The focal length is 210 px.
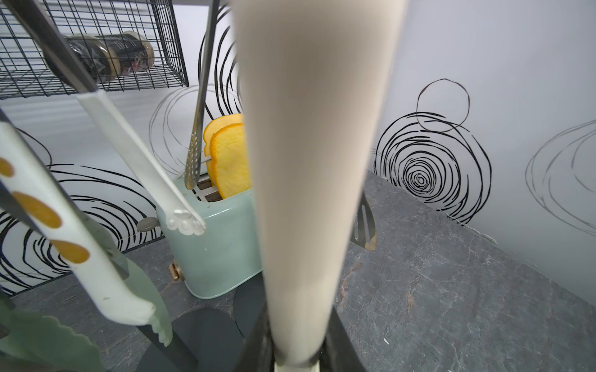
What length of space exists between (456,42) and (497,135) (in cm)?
20.5

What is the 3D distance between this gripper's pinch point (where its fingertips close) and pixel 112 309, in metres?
0.086

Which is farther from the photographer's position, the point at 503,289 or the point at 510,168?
the point at 510,168

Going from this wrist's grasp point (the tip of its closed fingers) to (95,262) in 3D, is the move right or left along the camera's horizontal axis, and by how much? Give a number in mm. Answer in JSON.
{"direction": "left", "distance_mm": 84}

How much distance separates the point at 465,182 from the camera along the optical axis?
510mm

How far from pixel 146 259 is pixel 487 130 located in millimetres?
751

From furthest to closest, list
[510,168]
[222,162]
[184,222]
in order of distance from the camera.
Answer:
[510,168]
[222,162]
[184,222]

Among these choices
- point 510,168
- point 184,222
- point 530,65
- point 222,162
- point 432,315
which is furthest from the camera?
point 510,168

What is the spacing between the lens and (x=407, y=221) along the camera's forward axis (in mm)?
500

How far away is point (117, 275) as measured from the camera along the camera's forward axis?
96 mm

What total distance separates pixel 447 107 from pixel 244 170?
0.501 m

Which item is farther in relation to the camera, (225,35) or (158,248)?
(158,248)

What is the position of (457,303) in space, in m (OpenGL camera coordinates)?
(0.274, -0.183, -0.353)

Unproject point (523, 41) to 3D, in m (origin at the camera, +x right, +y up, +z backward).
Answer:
(0.405, 0.246, -0.371)

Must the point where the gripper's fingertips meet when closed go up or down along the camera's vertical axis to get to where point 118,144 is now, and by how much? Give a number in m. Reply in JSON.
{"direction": "up", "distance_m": 0.071}

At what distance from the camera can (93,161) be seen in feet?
1.198

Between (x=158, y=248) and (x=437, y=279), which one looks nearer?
(x=437, y=279)

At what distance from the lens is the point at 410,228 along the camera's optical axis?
484 mm

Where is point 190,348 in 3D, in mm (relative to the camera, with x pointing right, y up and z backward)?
(-150, -214, -296)

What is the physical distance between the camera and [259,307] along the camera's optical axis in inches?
13.35

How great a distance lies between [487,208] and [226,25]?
66.8 cm

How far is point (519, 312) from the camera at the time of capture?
13.47 inches

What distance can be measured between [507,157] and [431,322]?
0.360 m

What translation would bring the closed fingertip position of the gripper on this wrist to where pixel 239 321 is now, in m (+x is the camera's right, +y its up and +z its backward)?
(-0.088, -0.143, -0.229)

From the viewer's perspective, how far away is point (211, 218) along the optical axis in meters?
0.276

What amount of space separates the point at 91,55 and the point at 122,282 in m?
0.213

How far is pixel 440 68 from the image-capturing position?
486 millimetres
